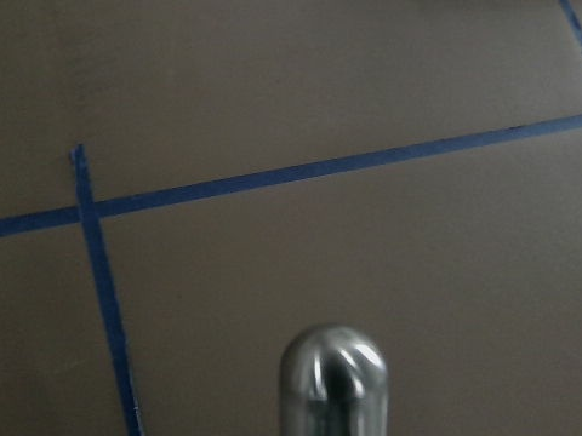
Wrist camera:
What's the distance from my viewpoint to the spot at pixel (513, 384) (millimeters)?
Its depth is about 358 millimeters.
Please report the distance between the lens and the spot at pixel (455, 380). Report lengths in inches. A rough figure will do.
14 inches from the camera.
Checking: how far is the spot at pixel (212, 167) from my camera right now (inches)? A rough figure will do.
Approximately 14 inches.
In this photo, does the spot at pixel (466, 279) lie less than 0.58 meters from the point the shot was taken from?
Yes.
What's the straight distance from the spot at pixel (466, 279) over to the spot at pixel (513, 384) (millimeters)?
I get 71 millimeters.
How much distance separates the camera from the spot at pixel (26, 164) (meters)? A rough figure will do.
The depth is 0.32 meters.
